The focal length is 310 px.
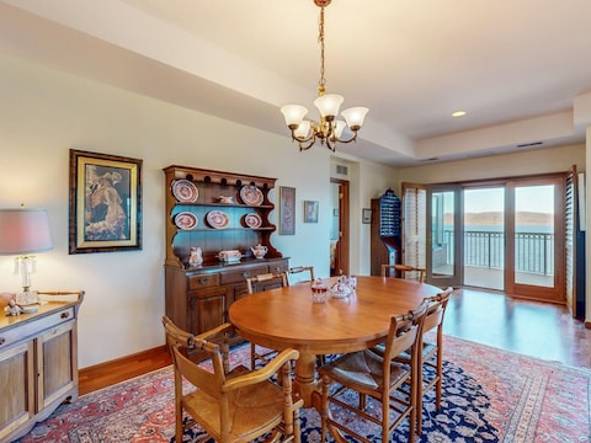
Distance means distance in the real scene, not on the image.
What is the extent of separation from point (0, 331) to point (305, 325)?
166 centimetres

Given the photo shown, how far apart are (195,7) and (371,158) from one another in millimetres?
4176

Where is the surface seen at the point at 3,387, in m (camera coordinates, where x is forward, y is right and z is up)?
(1.70, -1.64, -0.93)

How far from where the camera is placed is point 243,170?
12.7 ft

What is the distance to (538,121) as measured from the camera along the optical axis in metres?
4.63

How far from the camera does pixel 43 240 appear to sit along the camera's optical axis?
206 centimetres

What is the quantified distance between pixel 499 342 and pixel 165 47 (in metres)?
4.29

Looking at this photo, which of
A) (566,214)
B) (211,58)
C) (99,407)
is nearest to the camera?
(99,407)

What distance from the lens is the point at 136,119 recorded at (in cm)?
291

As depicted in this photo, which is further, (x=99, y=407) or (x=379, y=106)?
(x=379, y=106)

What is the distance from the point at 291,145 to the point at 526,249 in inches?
184

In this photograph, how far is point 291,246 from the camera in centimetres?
447

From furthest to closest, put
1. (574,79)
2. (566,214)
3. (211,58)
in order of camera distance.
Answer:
(566,214), (574,79), (211,58)

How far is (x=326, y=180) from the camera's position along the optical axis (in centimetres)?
503

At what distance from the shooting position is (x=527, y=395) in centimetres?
244

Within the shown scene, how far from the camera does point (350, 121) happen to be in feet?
7.60

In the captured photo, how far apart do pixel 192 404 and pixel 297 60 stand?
2804 mm

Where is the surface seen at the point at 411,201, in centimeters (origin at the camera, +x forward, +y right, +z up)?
(625, 227, 40)

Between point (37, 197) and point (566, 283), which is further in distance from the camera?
point (566, 283)

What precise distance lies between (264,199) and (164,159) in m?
1.28

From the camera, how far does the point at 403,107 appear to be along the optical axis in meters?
4.13

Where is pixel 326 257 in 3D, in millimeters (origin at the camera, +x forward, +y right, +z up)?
(5014, 486, -576)

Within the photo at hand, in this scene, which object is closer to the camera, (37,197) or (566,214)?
(37,197)
